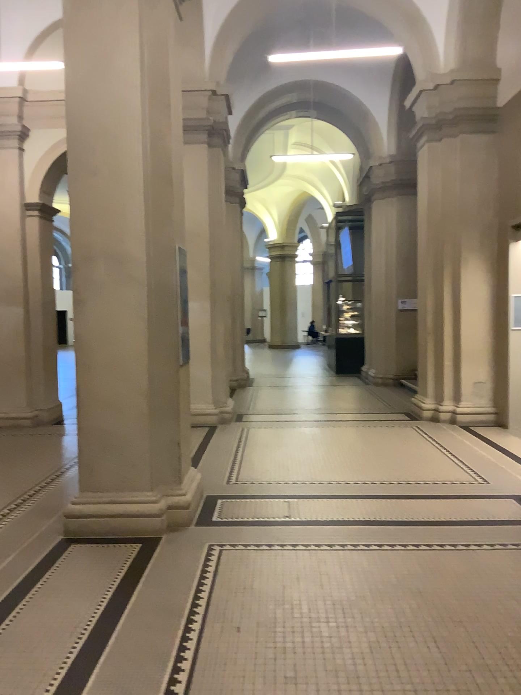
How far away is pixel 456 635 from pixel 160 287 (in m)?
2.88

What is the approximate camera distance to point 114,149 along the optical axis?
161 inches

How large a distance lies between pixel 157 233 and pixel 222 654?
2.80m

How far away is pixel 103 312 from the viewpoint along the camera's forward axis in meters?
4.11

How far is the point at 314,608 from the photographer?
119 inches

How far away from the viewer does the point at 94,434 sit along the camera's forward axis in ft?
13.6

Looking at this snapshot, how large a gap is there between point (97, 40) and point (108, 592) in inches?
142

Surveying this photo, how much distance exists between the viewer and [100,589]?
3217 millimetres

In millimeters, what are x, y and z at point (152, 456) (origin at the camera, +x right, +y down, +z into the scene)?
(-783, 847, 4207)

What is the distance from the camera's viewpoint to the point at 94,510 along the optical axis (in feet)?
13.3

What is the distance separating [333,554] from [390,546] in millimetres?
413

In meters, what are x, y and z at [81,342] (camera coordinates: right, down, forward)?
(-1.28, 0.02, 4.14)

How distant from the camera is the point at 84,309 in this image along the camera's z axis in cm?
412

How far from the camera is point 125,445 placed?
4188 mm

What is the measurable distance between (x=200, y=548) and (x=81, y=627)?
1.09 metres

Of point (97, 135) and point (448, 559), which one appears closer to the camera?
point (448, 559)

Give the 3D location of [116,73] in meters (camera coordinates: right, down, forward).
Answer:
(-1.01, -1.88, 4.08)

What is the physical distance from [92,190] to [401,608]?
3.29m

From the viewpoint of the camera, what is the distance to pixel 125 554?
375 cm
